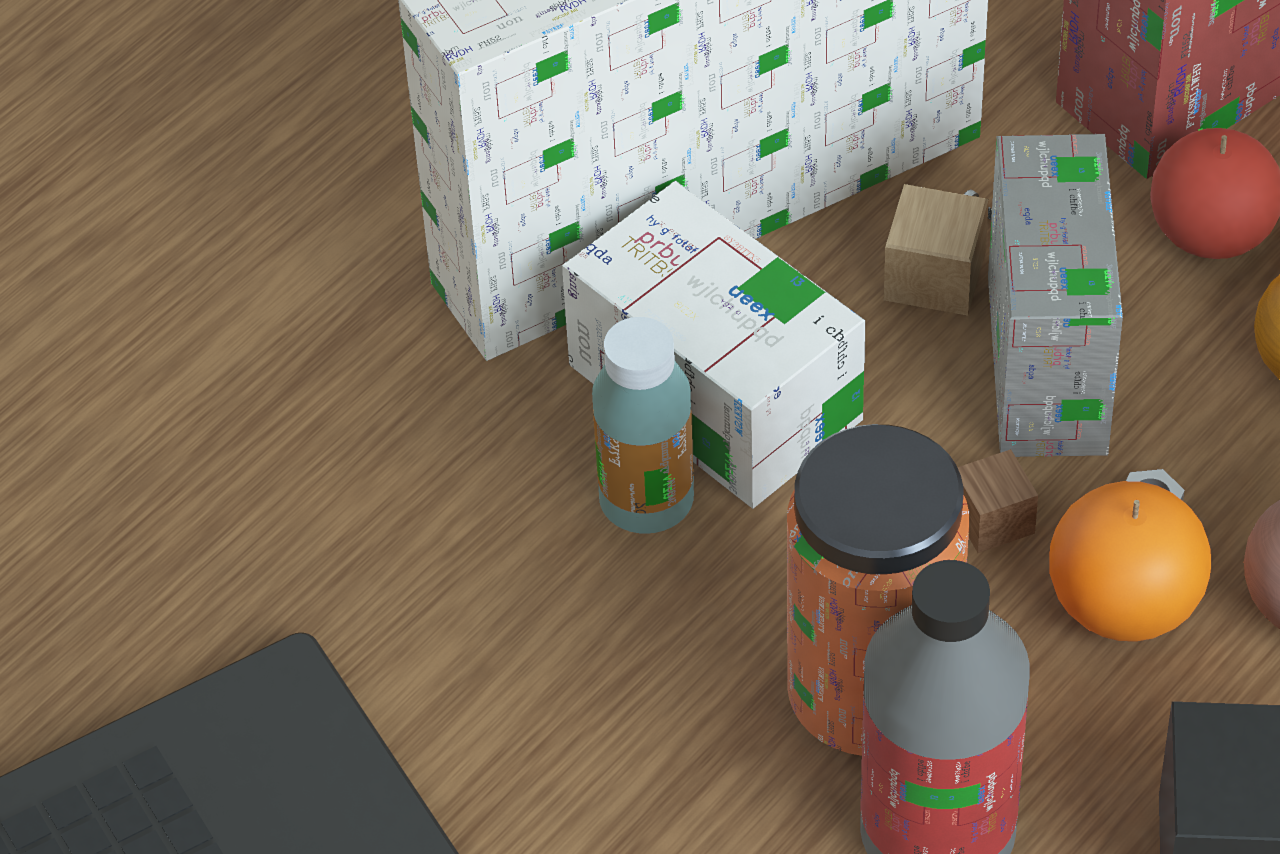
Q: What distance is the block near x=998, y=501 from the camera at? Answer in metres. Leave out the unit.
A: 1.66
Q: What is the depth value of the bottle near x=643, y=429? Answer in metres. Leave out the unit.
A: 1.63
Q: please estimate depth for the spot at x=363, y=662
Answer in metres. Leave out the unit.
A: 1.65
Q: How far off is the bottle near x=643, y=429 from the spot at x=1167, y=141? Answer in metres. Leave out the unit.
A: 0.33
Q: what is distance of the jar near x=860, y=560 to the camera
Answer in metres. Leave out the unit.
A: 1.50
